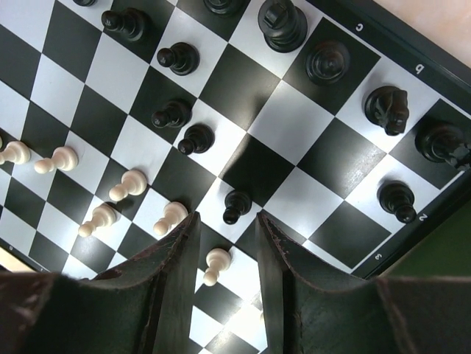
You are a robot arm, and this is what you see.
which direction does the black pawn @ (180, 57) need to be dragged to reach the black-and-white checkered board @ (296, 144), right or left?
right
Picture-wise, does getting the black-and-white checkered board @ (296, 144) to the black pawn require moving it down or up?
up
